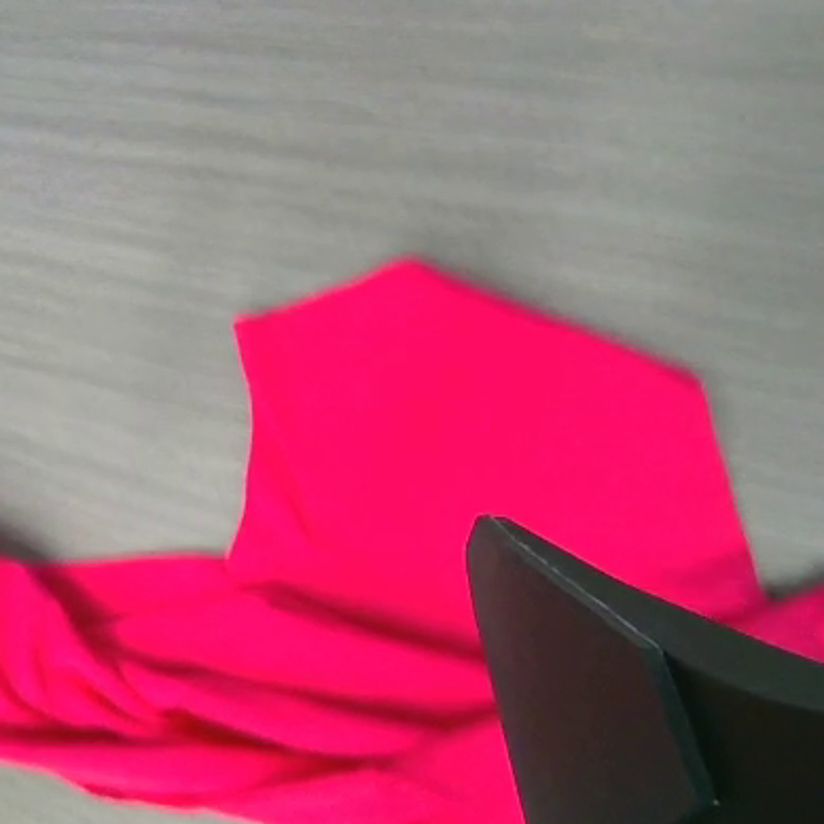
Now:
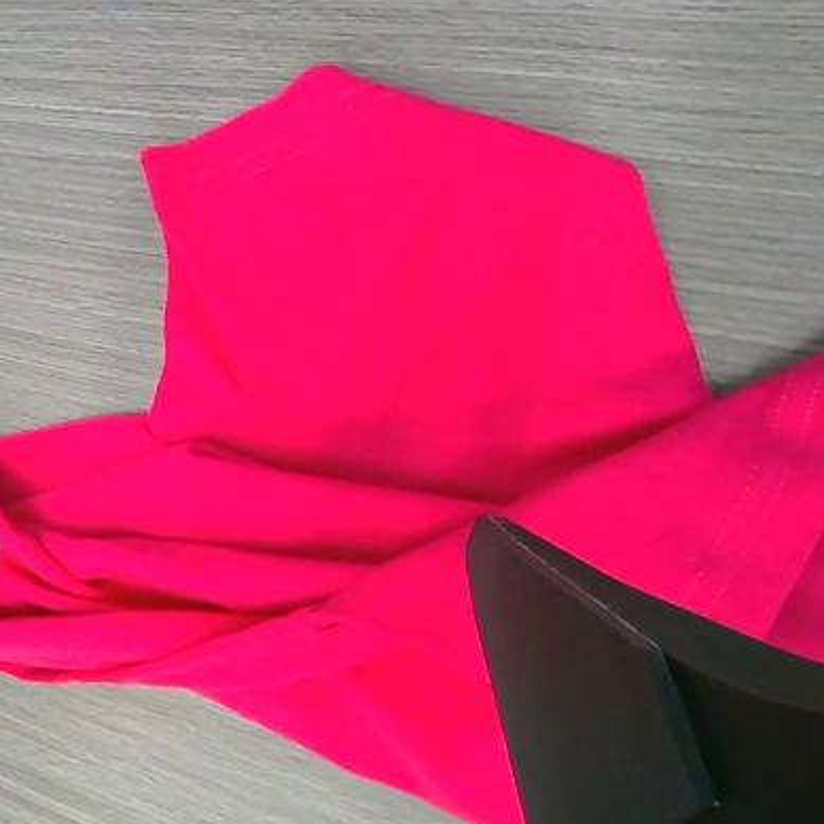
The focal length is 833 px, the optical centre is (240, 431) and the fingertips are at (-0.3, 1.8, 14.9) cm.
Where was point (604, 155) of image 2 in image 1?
[673, 366]
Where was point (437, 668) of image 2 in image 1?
out of view
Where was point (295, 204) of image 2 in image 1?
[376, 380]
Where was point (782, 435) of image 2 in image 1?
out of view
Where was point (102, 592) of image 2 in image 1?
[175, 723]
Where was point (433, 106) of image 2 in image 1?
[512, 307]
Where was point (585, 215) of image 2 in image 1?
[652, 418]
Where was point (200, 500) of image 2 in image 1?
[274, 648]
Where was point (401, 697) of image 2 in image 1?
out of view
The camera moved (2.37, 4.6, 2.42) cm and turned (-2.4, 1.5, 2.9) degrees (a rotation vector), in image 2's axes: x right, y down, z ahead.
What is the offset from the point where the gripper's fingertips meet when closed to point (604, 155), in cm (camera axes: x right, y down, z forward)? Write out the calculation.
Match in image 1: (673, 366)
Lens distortion: small
Without the rotation = (673, 366) rotated by (2.4, -1.5, -2.9) degrees = (643, 311)
Shift in y = 311 - 155 = 156 px
Pixels from centre = 311 - 431 = -120 px
Depth = (focal length * move down - pixels from centre * move ahead) / shift = (833 * 4.6 - (-120) * 2.42) / 156 = (3831.8 - (-290.4)) / 156 = 4122.2 / 156 = 26.4 cm
Right of the camera ≈ 11.7 cm
Down from the camera ≈ -8.8 cm
From the fingertips = (right, down, depth) - fingertips = (11.7, -8.8, 26.4) - (-0.3, 1.8, 14.9) = (12.0, -10.6, 11.5) cm
If I closed now, would that point be between the fingertips? no
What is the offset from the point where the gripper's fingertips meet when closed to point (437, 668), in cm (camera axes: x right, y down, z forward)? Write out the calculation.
Match in image 1: out of view, so can't triangulate
Depth ≈ 27.0 cm
Right of the camera = (x - centre x) * depth / focal length = (437 - 240) * 27.0 / 833 = 6.4 cm
Down from the camera = (y - centre y) * depth / focal length = (668 - 431) * 27.0 / 833 = 7.7 cm
From the fingertips = (right, down, depth) - fingertips = (6.4, 7.7, 27.0) - (-0.3, 1.8, 14.9) = (6.7, 5.9, 12.1) cm
If I closed now, would that point be between the fingertips? no
